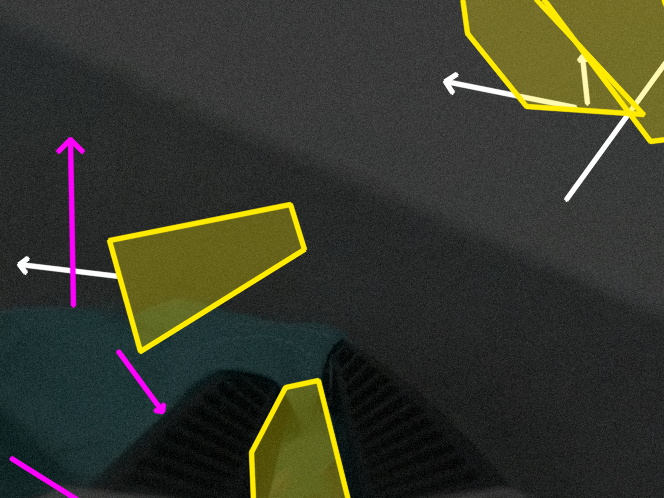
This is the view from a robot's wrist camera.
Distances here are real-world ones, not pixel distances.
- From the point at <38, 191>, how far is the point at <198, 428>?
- 39.6 centimeters
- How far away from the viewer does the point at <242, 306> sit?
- 40.7 centimeters
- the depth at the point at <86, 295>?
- 38.9 centimeters
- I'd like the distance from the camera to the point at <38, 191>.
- 42.0 centimeters
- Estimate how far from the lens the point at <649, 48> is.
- 33.2 centimeters
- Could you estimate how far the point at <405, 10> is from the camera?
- 37.4 centimeters
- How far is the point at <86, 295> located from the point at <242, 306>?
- 11.3 centimeters
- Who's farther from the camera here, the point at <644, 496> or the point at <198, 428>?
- the point at <644, 496>
